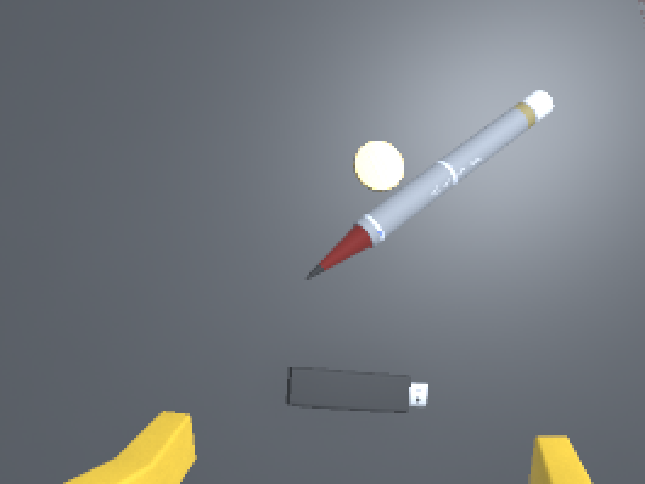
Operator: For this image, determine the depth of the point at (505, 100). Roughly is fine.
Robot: Roughly 24cm
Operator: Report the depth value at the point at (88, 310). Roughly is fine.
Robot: Roughly 19cm
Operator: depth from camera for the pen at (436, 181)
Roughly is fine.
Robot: Roughly 22cm
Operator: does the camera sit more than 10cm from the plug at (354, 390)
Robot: Yep
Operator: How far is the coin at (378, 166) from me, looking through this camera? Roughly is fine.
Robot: Roughly 22cm
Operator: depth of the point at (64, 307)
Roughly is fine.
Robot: Roughly 19cm
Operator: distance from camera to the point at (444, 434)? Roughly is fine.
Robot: Roughly 21cm
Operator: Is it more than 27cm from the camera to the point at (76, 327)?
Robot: Nope
